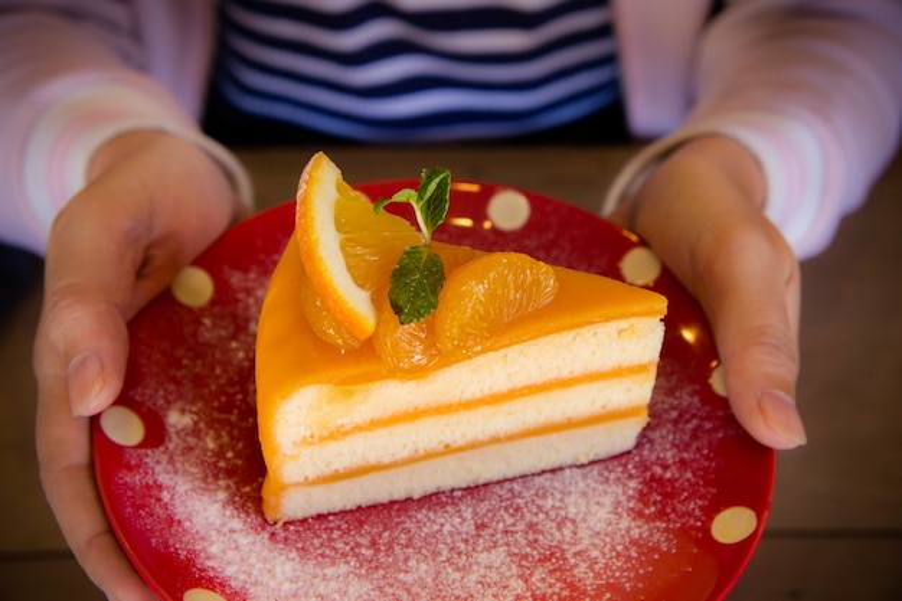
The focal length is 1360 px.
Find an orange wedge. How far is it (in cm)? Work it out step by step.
Pixel: (346, 245)
Opposite edges: (320, 153), (371, 335)
Apparent span = sqrt((371 - 320)^2 + (335 - 153)^2) = 189 px
Actual span ≈ 4.8 cm
Depth = focal length * actual span / apparent span = 1360 * 4.8 / 189 = 34.5 cm
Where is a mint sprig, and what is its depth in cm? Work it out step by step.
Pixel: (420, 258)
Opposite edges: (409, 322), (431, 169)
Apparent span = sqrt((431 - 409)^2 + (322 - 169)^2) = 155 px
Actual span ≈ 3.9 cm
Depth = focal length * actual span / apparent span = 1360 * 3.9 / 155 = 34.2 cm
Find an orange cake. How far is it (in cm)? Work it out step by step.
Pixel: (438, 371)
Opposite edges: (257, 376), (657, 359)
Apparent span = sqrt((657 - 257)^2 + (376 - 359)^2) = 400 px
Actual span ≈ 10.7 cm
Depth = focal length * actual span / apparent span = 1360 * 10.7 / 400 = 36.4 cm
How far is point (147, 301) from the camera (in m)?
0.387
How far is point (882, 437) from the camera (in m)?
0.454
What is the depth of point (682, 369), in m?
0.382
